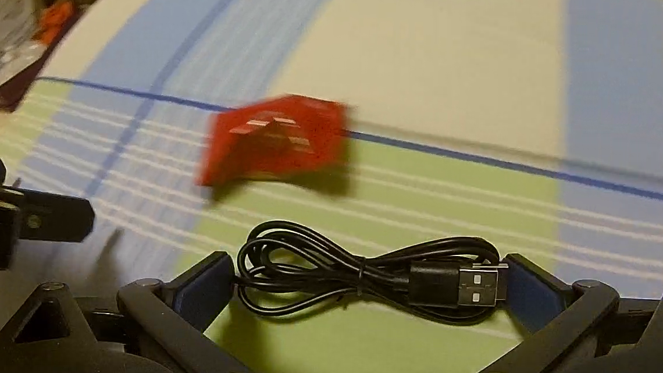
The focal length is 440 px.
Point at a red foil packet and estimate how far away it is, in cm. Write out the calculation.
Location: (285, 136)
Endpoints: (265, 100), (275, 178)
Size in pixels = sqrt((275 - 265)^2 + (178 - 100)^2) = 79 px
Physical size: about 3.3 cm
Depth = focal length * physical size / size in pixels = 440 * 3.3 / 79 = 18.4 cm
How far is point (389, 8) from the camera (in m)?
0.250
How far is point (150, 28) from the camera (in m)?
0.264
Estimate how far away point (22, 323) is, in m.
0.060
